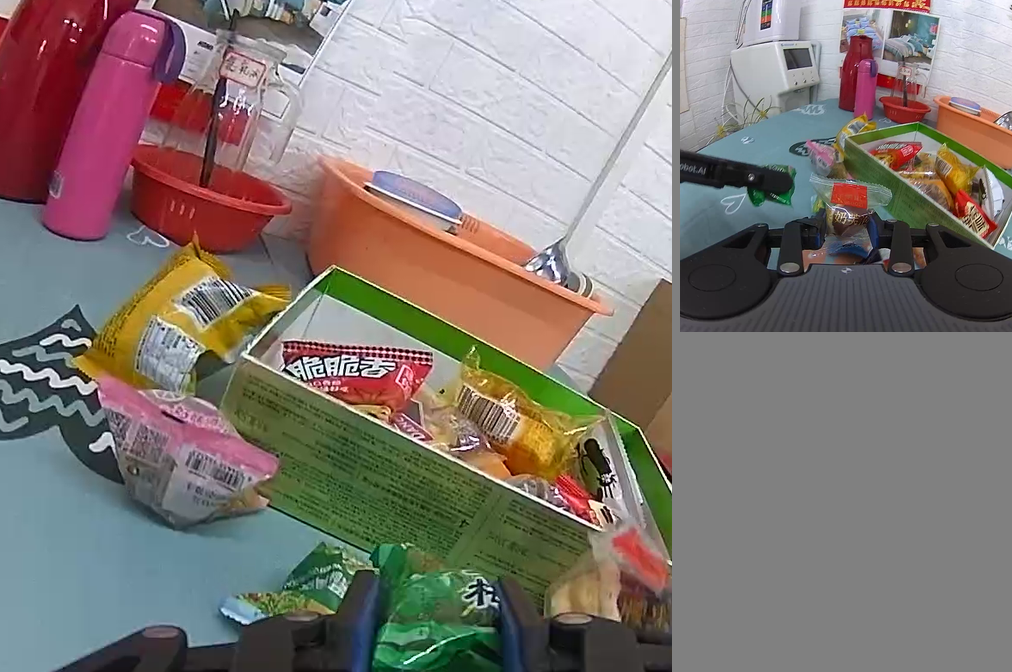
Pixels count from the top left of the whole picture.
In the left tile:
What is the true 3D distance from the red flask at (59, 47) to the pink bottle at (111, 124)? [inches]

They're about 4.7 in apart.

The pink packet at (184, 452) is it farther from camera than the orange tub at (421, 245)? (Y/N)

N.

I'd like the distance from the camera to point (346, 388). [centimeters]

It's 34.3 cm away.

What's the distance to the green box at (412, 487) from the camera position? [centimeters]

29.1 cm from the camera.

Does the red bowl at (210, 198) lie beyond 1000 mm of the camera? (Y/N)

N.

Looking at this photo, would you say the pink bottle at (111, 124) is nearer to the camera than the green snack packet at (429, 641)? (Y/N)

N.

